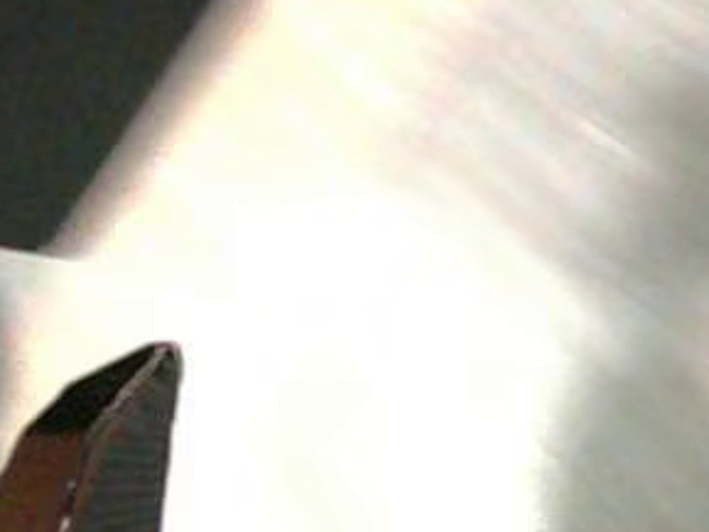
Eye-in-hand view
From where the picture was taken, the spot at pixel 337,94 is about 86 centimeters away.
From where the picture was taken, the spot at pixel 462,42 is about 80 centimeters away.
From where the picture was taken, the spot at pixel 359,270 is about 83 centimeters away.
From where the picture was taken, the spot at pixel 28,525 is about 8 centimeters away.
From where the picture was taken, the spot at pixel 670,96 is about 70 centimeters away.
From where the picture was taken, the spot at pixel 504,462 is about 74 centimeters away.
